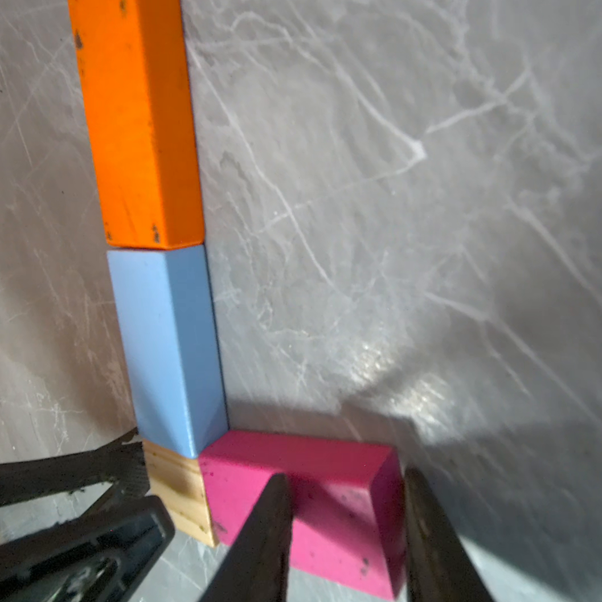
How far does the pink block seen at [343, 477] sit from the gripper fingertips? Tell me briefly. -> Looks like 0.8 cm.
